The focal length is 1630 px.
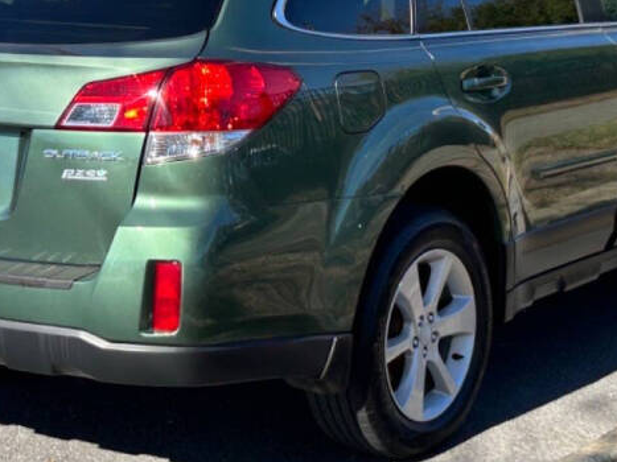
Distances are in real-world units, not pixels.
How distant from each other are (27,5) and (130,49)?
1.55 ft

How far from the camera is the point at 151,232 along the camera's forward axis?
4.34 metres

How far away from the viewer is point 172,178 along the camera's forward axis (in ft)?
14.2

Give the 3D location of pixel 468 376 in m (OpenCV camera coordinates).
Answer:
(0.52, 0.47, 5.30)

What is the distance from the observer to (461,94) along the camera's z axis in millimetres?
5140

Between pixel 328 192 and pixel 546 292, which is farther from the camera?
pixel 546 292

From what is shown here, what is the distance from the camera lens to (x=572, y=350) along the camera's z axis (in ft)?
21.0

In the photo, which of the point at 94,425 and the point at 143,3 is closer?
the point at 143,3

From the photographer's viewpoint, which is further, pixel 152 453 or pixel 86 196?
pixel 152 453

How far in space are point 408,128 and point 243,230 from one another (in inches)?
29.1

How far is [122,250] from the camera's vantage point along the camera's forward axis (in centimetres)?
437

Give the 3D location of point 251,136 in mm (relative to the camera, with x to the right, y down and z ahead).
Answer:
(-154, -256, 4424)

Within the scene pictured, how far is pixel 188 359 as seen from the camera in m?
4.40

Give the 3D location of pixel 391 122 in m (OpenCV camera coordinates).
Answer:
(0.25, -0.32, 4.84)

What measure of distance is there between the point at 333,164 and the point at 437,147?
0.47 metres

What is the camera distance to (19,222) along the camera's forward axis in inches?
178

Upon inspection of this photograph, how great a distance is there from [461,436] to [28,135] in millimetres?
1835

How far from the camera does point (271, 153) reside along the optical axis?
4.46m

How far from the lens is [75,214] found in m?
4.43

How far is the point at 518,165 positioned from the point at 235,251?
4.50 feet

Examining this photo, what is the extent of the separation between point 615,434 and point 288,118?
1.46 metres
